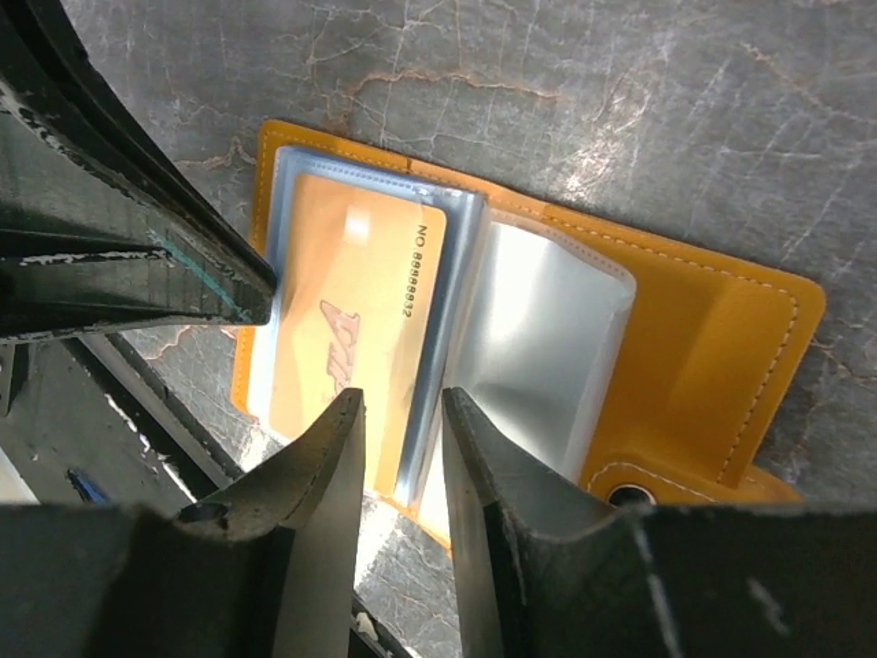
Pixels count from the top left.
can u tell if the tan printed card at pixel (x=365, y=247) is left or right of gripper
Should be left.
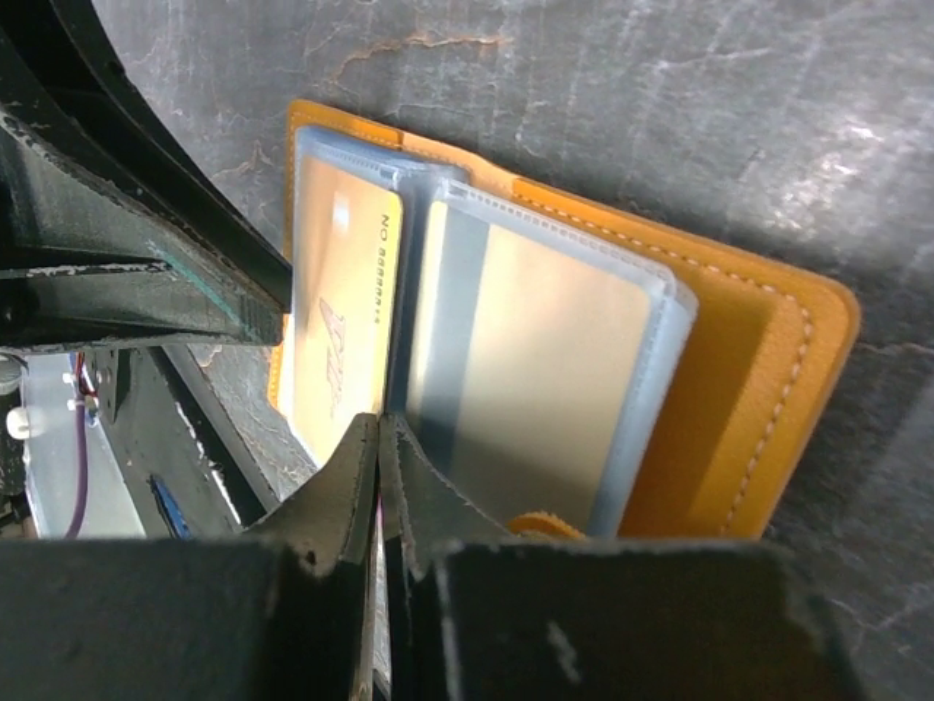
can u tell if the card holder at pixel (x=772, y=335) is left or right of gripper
Should be right.
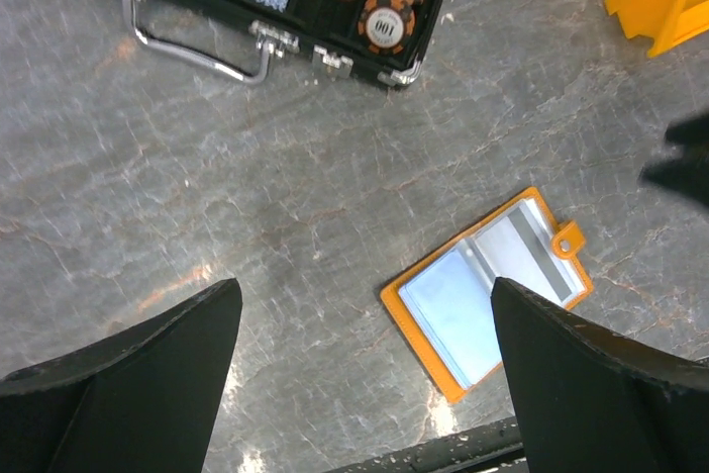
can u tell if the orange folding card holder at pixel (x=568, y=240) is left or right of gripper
Should be right.
